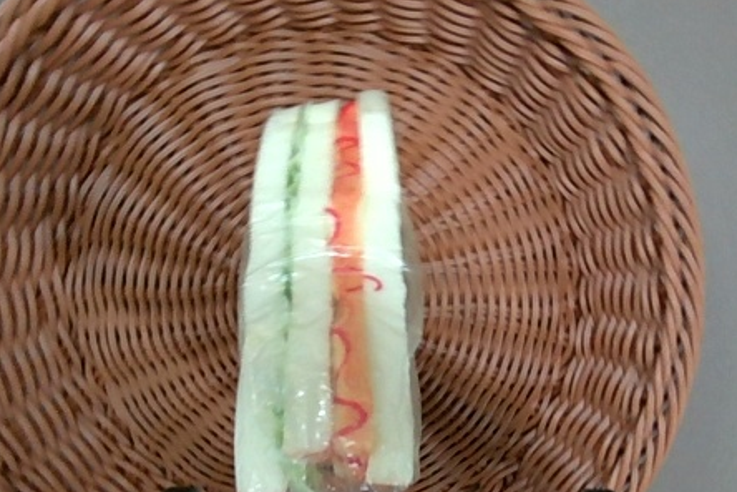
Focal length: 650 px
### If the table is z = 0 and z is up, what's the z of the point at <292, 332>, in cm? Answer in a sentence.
Its height is 10.3 centimeters.

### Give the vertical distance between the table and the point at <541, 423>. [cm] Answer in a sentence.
Its height is 1.7 centimeters.

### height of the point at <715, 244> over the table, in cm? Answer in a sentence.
Its height is 0.0 centimeters.

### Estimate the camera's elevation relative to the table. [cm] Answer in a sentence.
It's 28.9 centimeters up.

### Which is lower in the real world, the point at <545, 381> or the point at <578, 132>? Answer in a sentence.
The point at <545, 381> is lower.

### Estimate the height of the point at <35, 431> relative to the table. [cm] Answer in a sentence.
Its height is 3.5 centimeters.

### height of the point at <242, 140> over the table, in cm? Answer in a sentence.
It's 1.5 centimeters up.

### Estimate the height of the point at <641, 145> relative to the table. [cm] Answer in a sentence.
Its height is 6.1 centimeters.

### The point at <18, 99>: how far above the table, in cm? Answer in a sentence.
It's 4.5 centimeters up.

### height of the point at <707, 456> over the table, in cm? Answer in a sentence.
Its height is 0.0 centimeters.

